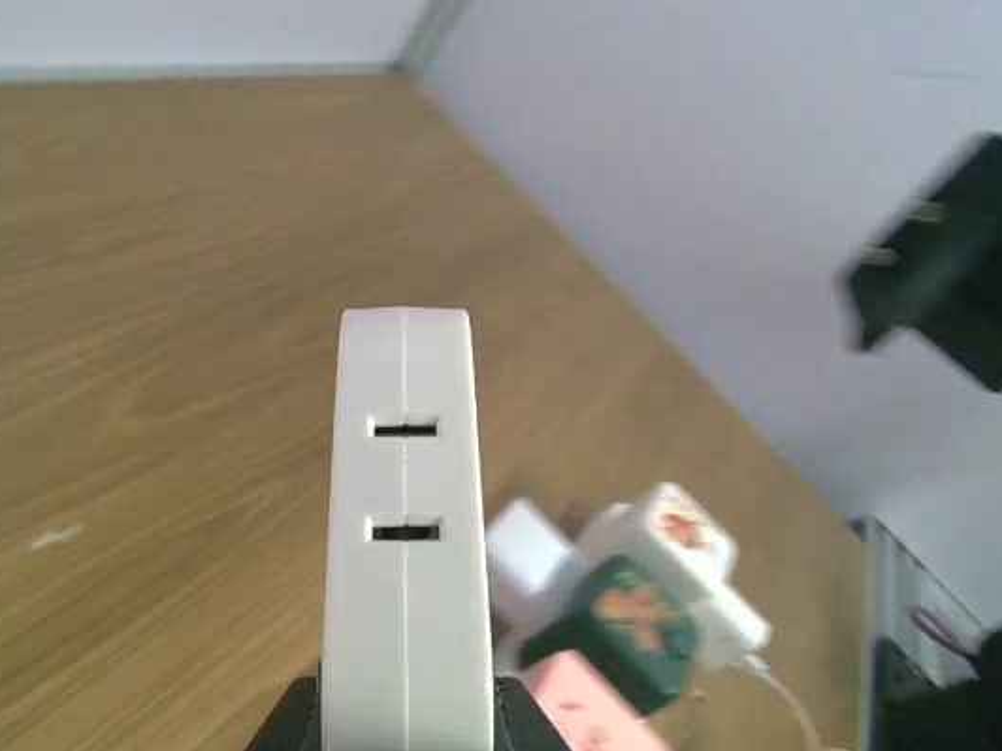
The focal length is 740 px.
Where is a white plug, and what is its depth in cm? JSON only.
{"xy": [405, 648], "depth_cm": 7.3}
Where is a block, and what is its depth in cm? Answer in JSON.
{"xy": [616, 744], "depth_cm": 27.5}
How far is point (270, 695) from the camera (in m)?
0.31
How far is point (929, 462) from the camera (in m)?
0.75
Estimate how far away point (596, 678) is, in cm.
29.1
